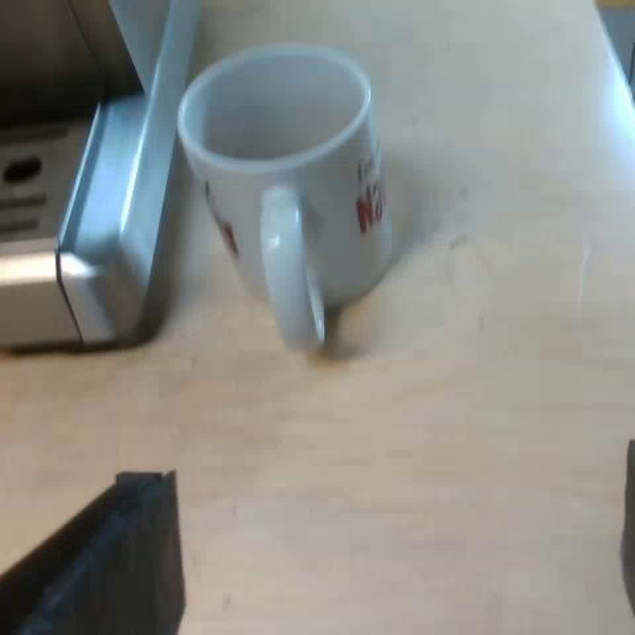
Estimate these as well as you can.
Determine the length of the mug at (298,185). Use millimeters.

Approximately 122 millimeters

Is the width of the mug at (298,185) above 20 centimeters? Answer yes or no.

No

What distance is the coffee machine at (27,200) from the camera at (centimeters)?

Approximately 37.2 centimeters

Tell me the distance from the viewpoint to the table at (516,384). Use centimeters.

Approximately 35.0 centimeters

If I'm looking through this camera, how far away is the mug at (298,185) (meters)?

Approximately 0.321 meters

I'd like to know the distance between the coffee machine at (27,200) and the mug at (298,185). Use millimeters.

Approximately 138 millimeters

